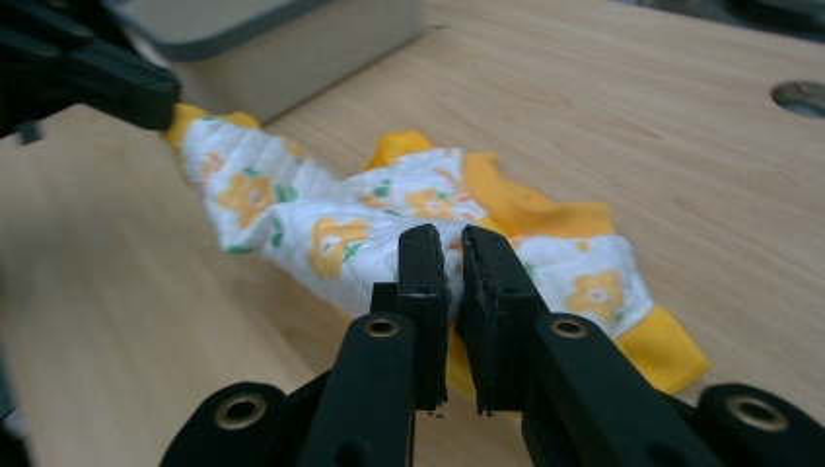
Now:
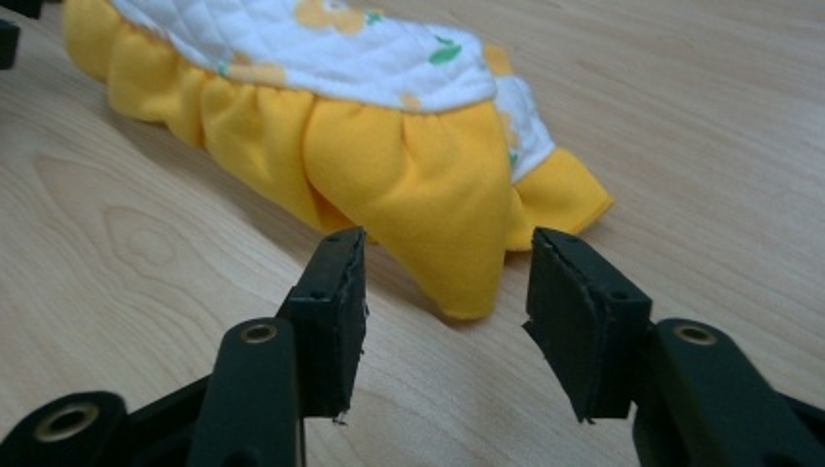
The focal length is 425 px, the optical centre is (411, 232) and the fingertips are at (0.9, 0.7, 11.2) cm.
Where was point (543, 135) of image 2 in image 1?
[643, 293]
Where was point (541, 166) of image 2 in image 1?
[641, 323]
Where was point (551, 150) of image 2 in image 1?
[650, 308]
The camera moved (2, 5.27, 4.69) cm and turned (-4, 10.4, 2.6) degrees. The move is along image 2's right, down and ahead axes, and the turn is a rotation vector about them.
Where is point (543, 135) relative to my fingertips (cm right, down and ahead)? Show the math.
Same point in image 1: (643, 293)
Lens distortion: small
With the camera's turn undone = (643, 293) rotated by (4, -10.4, -2.6) degrees = (551, 251)
Parallax in y = 251 - 135 = 116 px
Pixels from centre = 251 - 232 = 19 px
Depth = (focal length * move down - pixels from centre * move ahead) / parallax = (425 * 5.27 - 19 * 4.69) / 116 = (2239.75 - 89.11) / 116 = 2150.64 / 116 = 18.5 cm
Right of the camera = (x - centre x) * depth / focal length = (543 - 411) * 18.5 / 425 = 5.7 cm
Down from the camera = (y - centre y) * depth / focal length = (135 - 232) * 18.5 / 425 = -4.2 cm
From the fingertips = (right, down, depth) - fingertips = (5.7, -4.2, 18.5) - (0.9, 0.7, 11.2) = (4.8, -4.9, 7.3) cm
Between the fingers? no
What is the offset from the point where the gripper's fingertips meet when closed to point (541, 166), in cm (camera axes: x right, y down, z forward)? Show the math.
Same point in image 1: (641, 323)
Lens distortion: small
With the camera's turn undone = (641, 323) rotated by (4, -10.4, -2.6) degrees = (550, 279)
Parallax in y = 279 - 166 = 113 px
Pixels from centre = 279 - 232 = 47 px
Depth = (focal length * move down - pixels from centre * move ahead) / parallax = (425 * 5.27 - 47 * 4.69) / 113 = (2239.75 - 220.43) / 113 = 2019.32 / 113 = 17.9 cm
Right of the camera = (x - centre x) * depth / focal length = (541 - 411) * 17.9 / 425 = 5.5 cm
Down from the camera = (y - centre y) * depth / focal length = (166 - 232) * 17.9 / 425 = -2.8 cm
From the fingertips = (right, down, depth) - fingertips = (5.5, -2.8, 17.9) - (0.9, 0.7, 11.2) = (4.6, -3.5, 6.7) cm
Between the fingers? no
